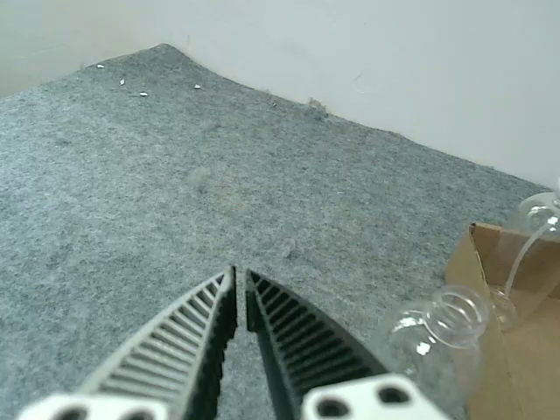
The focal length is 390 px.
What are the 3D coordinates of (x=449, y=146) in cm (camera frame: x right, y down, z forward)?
(23.0, -8.8, 53.5)

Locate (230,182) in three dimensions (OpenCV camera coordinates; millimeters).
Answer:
(-53, -33, 438)

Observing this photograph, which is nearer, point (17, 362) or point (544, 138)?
point (17, 362)

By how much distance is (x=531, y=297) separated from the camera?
33.2 cm

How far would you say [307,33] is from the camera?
540 millimetres

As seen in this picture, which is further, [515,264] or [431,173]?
[431,173]

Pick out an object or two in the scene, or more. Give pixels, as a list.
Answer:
- open bottle [442, 332]

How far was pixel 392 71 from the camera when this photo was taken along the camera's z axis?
51.6cm

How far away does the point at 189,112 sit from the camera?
52.6cm

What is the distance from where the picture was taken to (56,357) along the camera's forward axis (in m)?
0.266

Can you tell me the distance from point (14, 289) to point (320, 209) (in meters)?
0.282

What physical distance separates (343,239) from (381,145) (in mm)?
184

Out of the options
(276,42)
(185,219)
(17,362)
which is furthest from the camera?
(276,42)

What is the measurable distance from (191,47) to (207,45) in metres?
0.034

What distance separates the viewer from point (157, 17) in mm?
643

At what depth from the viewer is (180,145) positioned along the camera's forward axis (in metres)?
0.473

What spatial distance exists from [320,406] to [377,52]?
51.4 cm

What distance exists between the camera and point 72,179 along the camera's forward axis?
404 mm
